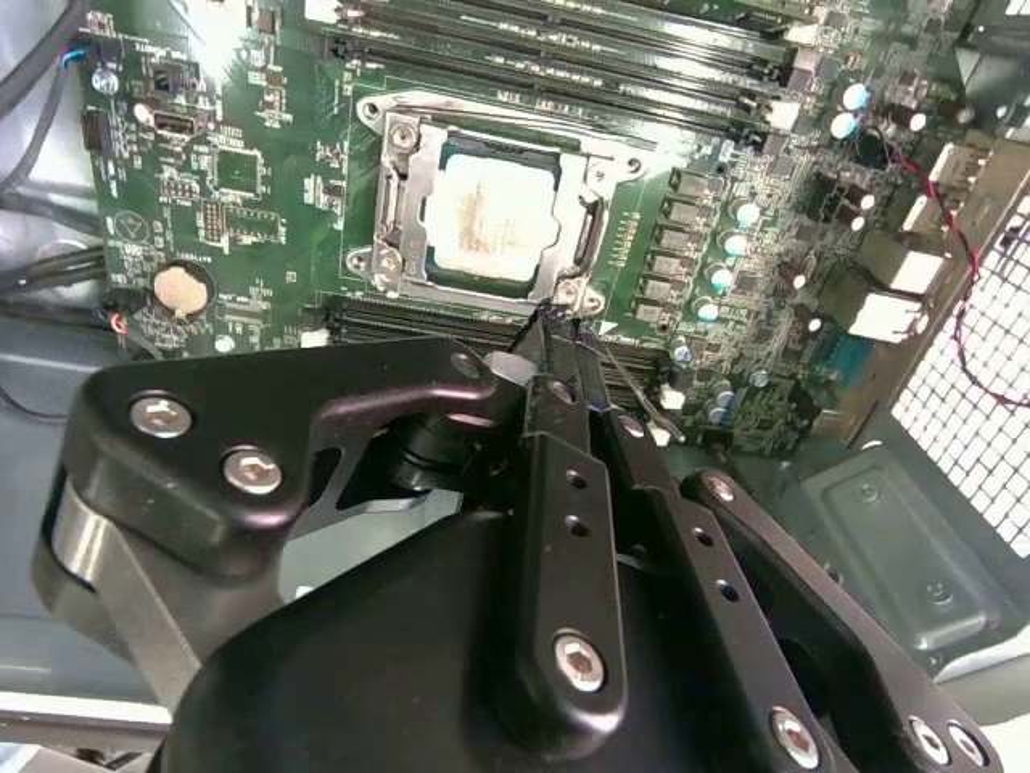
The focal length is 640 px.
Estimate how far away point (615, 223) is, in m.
0.240
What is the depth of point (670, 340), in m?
0.268
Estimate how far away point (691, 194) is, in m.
0.228
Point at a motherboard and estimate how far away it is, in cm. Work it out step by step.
Position in the image: (327, 173)
Edges: (105, 227), (997, 227)
Size in the image = 997 − 105 = 892 px
Physical size ≈ 31.4 cm
Distance from the camera = focal length × physical size ÷ size in the image = 640 × 31.4 ÷ 892 = 22.5 cm
